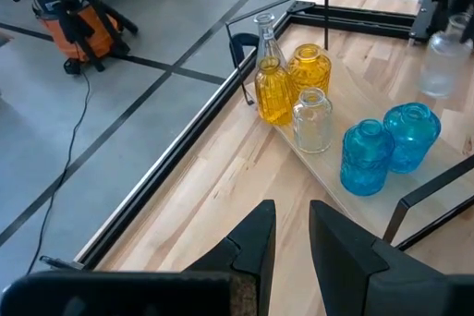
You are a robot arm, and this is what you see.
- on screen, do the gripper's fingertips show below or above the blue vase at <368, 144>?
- The gripper's fingertips appear below the blue vase at <368, 144> in the shot.
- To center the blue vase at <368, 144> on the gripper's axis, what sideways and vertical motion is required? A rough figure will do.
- You'd move 11 centimeters to the right and 5 centimeters down.
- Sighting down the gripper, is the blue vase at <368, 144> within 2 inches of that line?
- no
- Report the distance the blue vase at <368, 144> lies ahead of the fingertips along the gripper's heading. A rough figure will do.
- Around 24 centimeters to go.
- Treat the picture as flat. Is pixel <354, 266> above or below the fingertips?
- Pixel <354, 266> appears below the fingertips in the picture.
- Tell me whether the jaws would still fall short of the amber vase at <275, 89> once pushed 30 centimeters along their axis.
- yes
